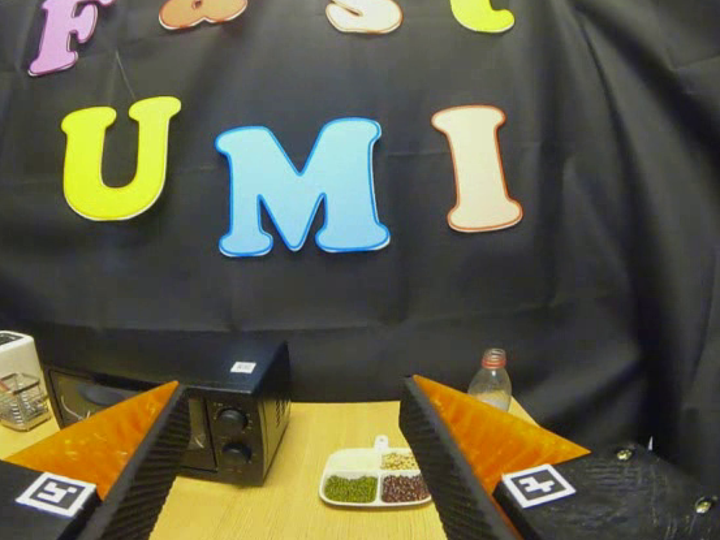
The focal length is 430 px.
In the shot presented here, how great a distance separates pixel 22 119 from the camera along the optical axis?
0.769 meters

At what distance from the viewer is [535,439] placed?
10.2 centimetres

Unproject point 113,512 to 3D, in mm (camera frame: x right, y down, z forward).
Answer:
(-48, 63, 64)

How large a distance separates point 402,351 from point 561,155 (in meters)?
0.598

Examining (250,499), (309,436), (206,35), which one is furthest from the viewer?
(206,35)

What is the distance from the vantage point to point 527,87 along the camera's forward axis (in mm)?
841

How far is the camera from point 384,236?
81.8 centimetres

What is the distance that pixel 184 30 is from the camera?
0.800m

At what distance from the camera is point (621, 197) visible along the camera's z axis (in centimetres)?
82.0

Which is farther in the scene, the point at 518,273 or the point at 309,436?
the point at 518,273

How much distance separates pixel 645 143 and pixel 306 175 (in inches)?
30.30

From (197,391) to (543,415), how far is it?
711mm

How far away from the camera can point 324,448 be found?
60.9cm

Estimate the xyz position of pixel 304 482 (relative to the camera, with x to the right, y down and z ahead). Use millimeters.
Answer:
(-62, 339, 514)

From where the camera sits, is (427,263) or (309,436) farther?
(427,263)

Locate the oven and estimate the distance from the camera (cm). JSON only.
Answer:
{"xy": [219, 420], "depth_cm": 46.6}

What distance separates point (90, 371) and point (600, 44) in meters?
1.322

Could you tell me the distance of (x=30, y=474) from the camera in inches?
2.44

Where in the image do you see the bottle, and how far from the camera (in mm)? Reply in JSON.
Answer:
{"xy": [487, 376], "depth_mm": 502}
